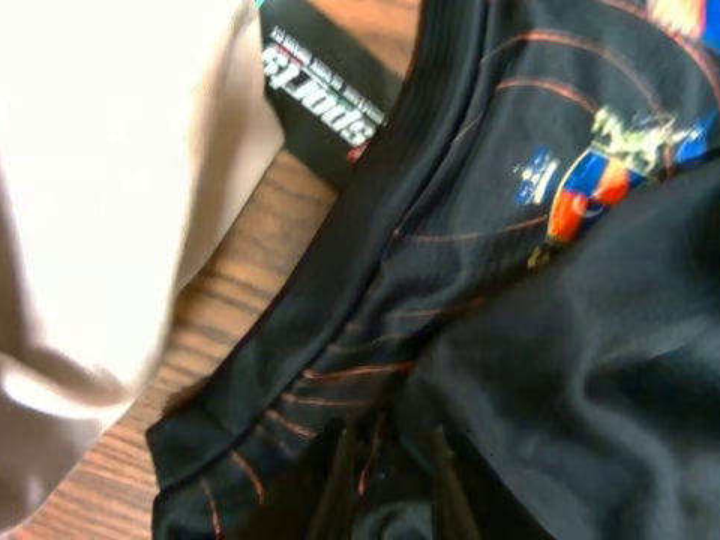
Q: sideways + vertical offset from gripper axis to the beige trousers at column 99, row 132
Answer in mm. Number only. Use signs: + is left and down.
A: [48, -58]
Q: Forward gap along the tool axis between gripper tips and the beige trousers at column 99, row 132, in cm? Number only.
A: 1.1
